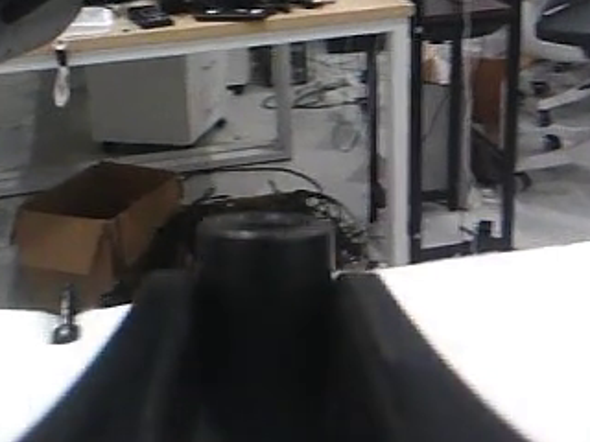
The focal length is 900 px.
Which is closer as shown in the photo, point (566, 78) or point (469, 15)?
point (469, 15)

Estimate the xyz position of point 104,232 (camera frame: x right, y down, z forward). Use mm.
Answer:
(-426, 26, 2030)

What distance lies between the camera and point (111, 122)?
3.118m

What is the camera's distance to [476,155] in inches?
104.24

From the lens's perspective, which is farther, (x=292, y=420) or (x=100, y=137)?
(x=100, y=137)

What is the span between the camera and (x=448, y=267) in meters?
0.799

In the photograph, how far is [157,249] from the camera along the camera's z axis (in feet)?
7.083

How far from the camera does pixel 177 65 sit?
301.6 cm

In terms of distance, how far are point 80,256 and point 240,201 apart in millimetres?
467

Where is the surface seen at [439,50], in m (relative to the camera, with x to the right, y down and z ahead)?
(0.417, -0.488, 2.575)

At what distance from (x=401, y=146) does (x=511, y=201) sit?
20.59 inches

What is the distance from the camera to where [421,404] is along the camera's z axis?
3.48 inches

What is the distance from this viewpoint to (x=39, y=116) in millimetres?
3547

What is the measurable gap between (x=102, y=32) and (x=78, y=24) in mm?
77

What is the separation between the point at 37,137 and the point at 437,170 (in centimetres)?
158.2

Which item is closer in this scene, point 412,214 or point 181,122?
point 412,214

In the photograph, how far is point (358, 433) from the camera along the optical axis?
101 mm

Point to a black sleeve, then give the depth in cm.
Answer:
(262,402), 11.2 cm
